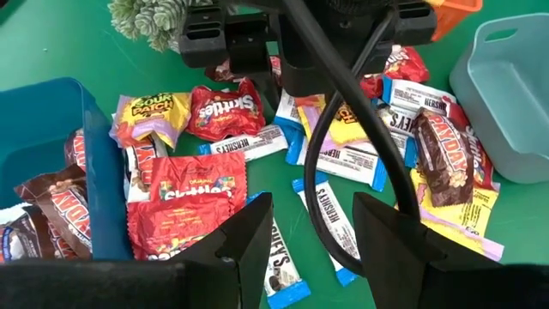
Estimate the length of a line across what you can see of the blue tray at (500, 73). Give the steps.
Physical span ≈ 14.5 cm
Edges: (499, 19), (499, 172)
Span in the image = 172 − 19 = 153 px
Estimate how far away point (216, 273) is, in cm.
4.7
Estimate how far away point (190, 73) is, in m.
0.303
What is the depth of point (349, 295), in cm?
22.5
